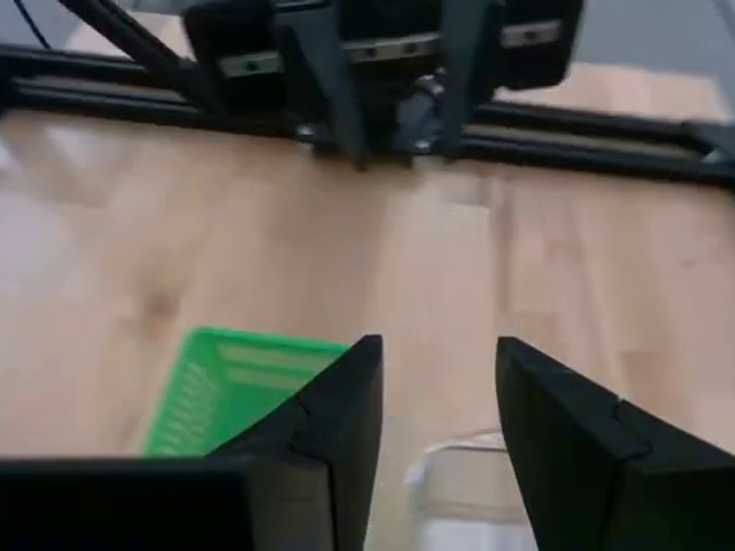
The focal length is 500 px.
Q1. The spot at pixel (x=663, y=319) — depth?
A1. 14.9 inches

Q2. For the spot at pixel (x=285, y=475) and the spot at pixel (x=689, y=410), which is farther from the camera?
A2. The spot at pixel (x=689, y=410)

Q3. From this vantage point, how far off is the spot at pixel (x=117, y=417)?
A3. 12.9 inches

